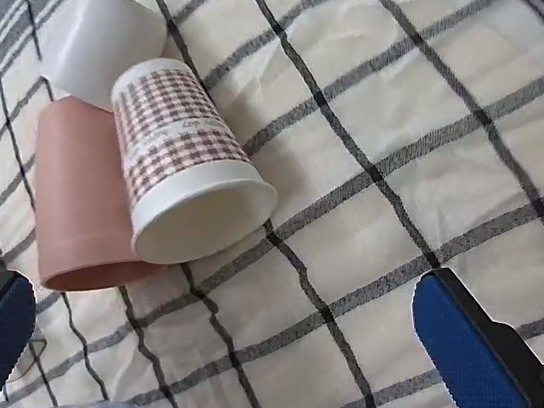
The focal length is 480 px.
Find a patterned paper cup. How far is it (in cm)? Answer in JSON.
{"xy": [197, 197], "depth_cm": 20.0}
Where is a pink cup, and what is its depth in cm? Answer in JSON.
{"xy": [81, 193], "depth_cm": 24.1}
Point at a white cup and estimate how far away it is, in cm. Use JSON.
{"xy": [107, 32], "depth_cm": 26.1}
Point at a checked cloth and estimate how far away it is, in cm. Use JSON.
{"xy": [425, 116], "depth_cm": 21.3}
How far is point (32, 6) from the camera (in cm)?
40.2
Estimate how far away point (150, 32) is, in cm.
27.1
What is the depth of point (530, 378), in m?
0.064
